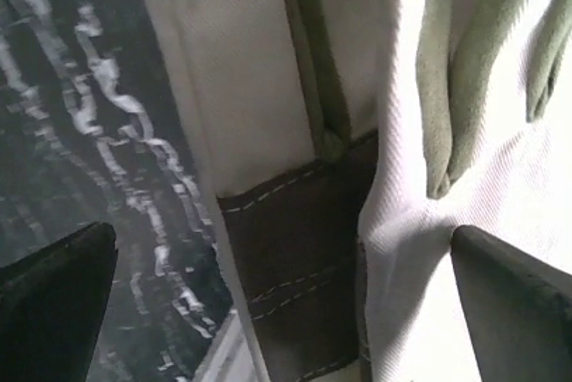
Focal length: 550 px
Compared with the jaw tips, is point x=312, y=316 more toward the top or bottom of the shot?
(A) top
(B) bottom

(B) bottom

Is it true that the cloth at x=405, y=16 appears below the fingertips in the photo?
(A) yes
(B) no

(B) no

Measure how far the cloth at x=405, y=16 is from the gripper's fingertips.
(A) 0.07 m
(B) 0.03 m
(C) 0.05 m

(A) 0.07 m

